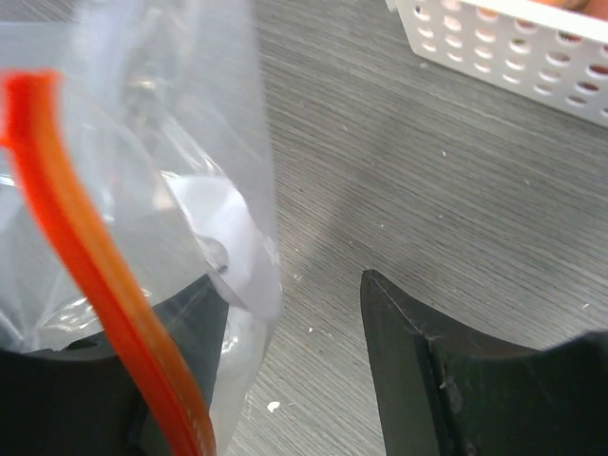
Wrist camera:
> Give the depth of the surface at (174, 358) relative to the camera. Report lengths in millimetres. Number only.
87
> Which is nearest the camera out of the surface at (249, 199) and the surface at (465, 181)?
surface at (465, 181)
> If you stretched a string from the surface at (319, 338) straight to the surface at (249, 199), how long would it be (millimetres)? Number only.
103
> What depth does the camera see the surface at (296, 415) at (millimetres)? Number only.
234
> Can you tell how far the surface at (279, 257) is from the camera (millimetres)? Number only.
245
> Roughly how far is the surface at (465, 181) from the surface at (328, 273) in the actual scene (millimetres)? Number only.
94
